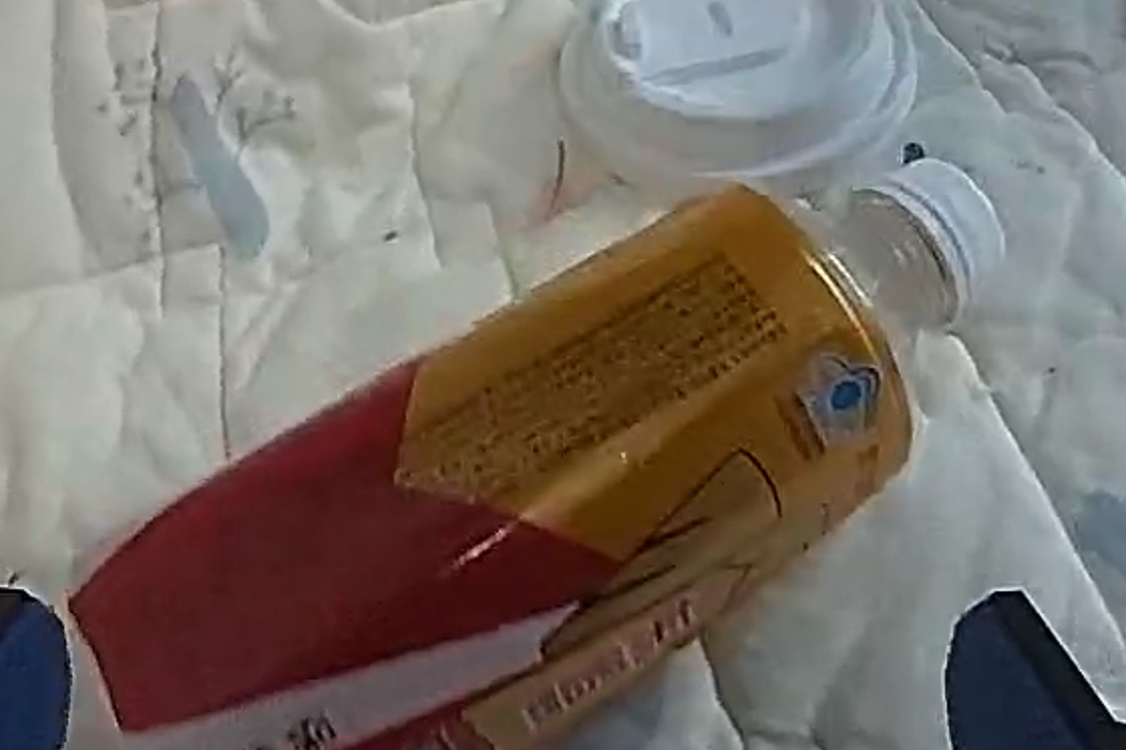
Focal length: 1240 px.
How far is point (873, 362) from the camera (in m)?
0.195
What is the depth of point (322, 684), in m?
0.169
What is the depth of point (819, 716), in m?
0.211
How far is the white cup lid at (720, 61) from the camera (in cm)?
32.4
